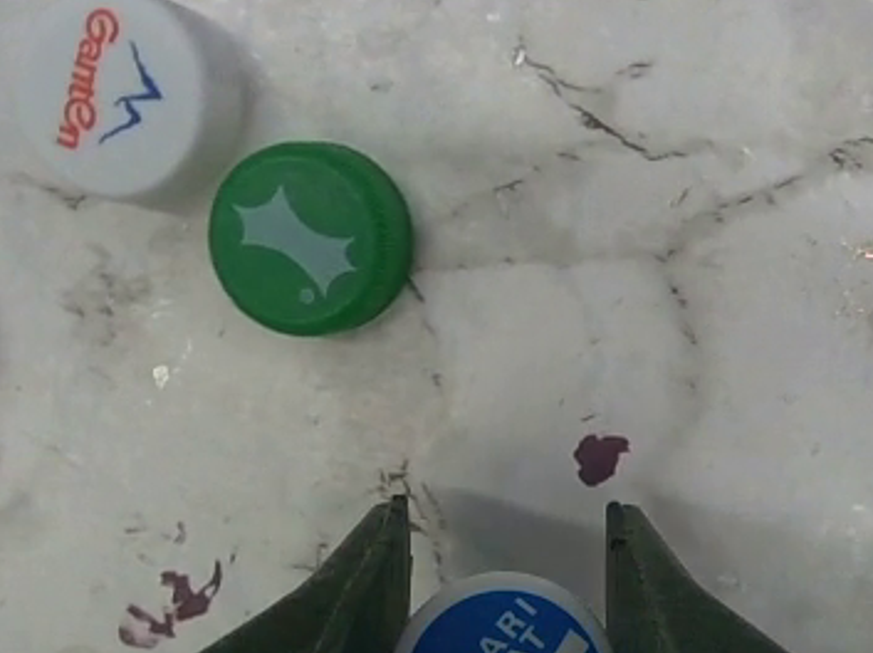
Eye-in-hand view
To place the green cap at (310,238) at the printed white cap at (117,95), which direction across the image would it travel, left or right?
Left.

Judging by the image, which way, down or up, should the green cap at (310,238) go to reach the printed white cap at (117,95)?
Up.

